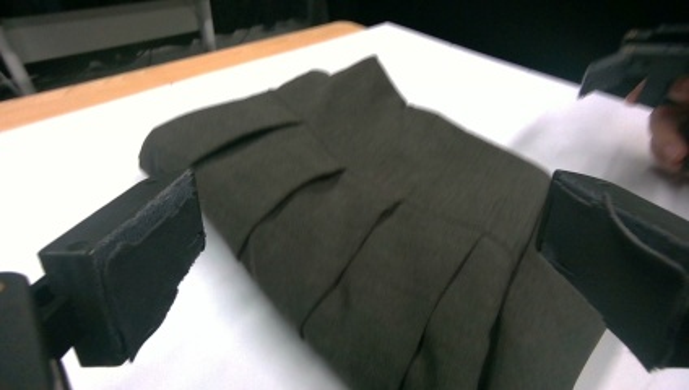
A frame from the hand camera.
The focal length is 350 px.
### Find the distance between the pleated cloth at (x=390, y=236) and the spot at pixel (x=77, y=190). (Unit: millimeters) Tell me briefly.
From the pleated cloth at (x=390, y=236) to the spot at pixel (x=77, y=190) it is 224 millimeters.

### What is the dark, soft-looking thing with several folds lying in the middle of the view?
A piece of cloth

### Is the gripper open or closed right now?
Open

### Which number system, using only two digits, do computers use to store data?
Binary

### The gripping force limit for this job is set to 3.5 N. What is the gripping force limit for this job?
The gripping force limit is 3.5 N.

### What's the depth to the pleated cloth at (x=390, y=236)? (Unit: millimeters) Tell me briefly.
The distance between the lens and the pleated cloth at (x=390, y=236) is 187 millimeters.

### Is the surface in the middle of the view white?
Yes, it is

